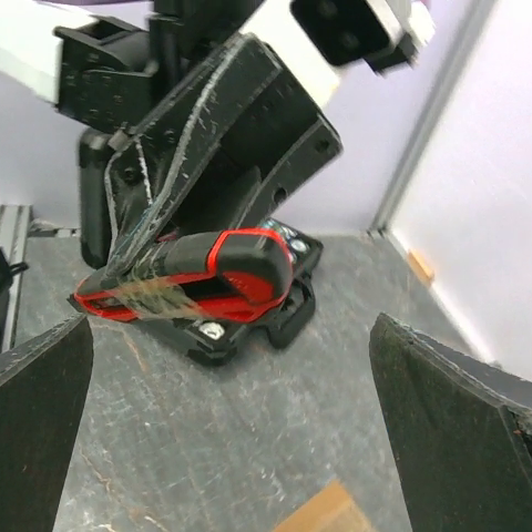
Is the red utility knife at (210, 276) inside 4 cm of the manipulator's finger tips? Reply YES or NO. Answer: YES
